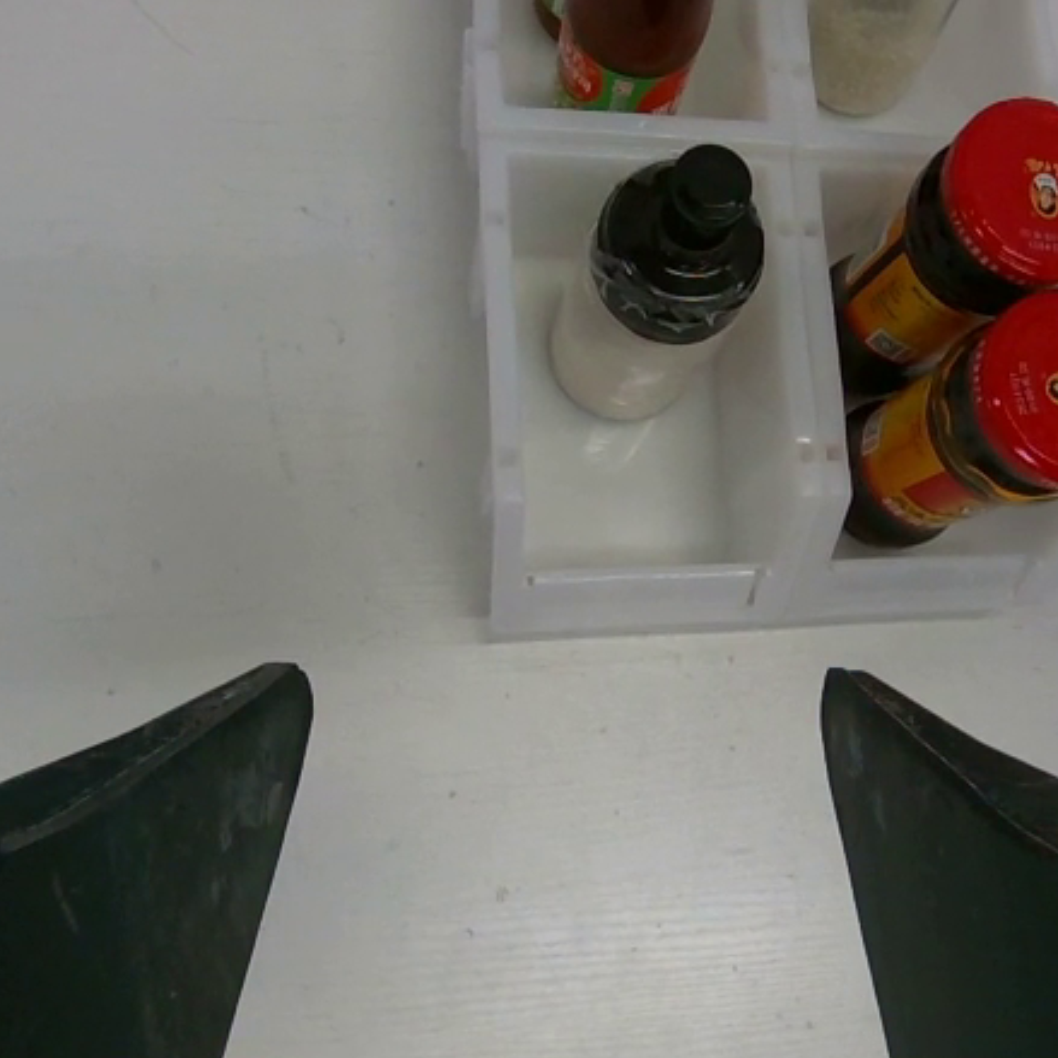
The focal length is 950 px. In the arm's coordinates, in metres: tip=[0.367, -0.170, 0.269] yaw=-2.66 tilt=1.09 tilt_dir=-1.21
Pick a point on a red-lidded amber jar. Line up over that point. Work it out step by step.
Red-lidded amber jar: pixel (1037, 410)
Where the gripper would land: (450, 735)
Offset right in the picture ≈ 0.172 m
Offset up in the picture ≈ 0.100 m
Picture right, in the arm's axes = (cos(yaw), sin(yaw)) = (cos(-2.66), sin(-2.66)) = (-0.886, -0.463)
Picture up, in the arm's axes = (-sin(yaw), cos(yaw)) = (0.463, -0.886)
Move = offset right × picture right + offset up × picture up = 0.172 × (-0.886, -0.463) + 0.100 × (0.463, -0.886) = (-0.106, -0.168) m
Goal = tip + move = (0.367, -0.170) + (-0.106, -0.168) = (0.261, -0.338) m
Distance to move = √((-0.106)² + (-0.168)²) = 0.199 m
Lined up before moving (within 0.02 m)? 0.199 ≥ 0.02, so no
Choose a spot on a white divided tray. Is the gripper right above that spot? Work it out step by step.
White divided tray: pixel (690, 519)
Where the gripper would land: (450, 735)
Offset right in the picture ≈ 0.101 m
Offset up in the picture ≈ 0.095 m
Picture right, in the arm's axes = (cos(yaw), sin(yaw)) = (cos(-2.66), sin(-2.66)) = (-0.886, -0.463)
Picture up, in the arm's axes = (-sin(yaw), cos(yaw)) = (0.463, -0.886)
Move = offset right × picture right + offset up × picture up = 0.101 × (-0.886, -0.463) + 0.095 × (0.463, -0.886) = (-0.046, -0.131) m
Goal = tip + move = (0.367, -0.170) + (-0.046, -0.131) = (0.321, -0.301) m
Distance to move = √((-0.046)² + (-0.131)²) = 0.139 m
Lined up (within 0.02 m)? 0.139 ≥ 0.02, so no
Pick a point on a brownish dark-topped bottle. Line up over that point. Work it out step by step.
Brownish dark-topped bottle: pixel (625, 44)
Where the gripper would land: (450, 735)
Offset right in the picture ≈ 0.045 m
Offset up in the picture ≈ 0.238 m
Picture right, in the arm's axes = (cos(yaw), sin(yaw)) = (cos(-2.66), sin(-2.66)) = (-0.886, -0.463)
Picture up, in the arm's axes = (-sin(yaw), cos(yaw)) = (0.463, -0.886)
Move = offset right × picture right + offset up × picture up = 0.045 × (-0.886, -0.463) + 0.238 × (0.463, -0.886) = (0.070, -0.232) m
Goal = tip + move = (0.367, -0.170) + (0.070, -0.232) = (0.437, -0.402) m
Distance to move = √(0.070² + (-0.232)²) = 0.242 m
Lined up before moving (within 0.02 m)? 0.242 ≥ 0.02, so no
